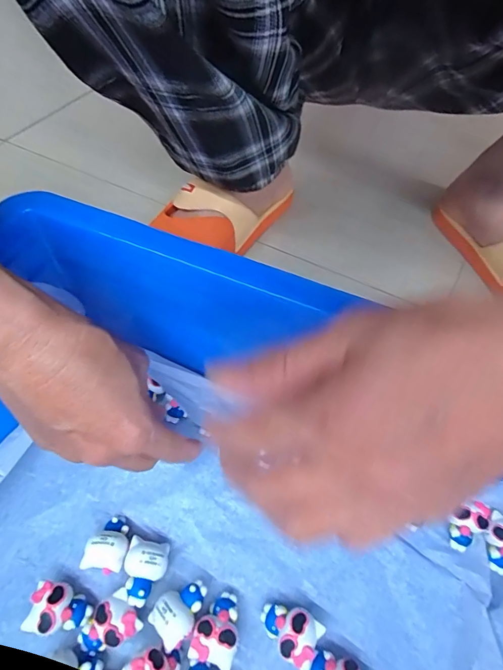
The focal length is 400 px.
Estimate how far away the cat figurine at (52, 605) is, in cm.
23.9
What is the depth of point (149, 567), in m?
0.239
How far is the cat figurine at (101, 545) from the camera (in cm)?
25.9
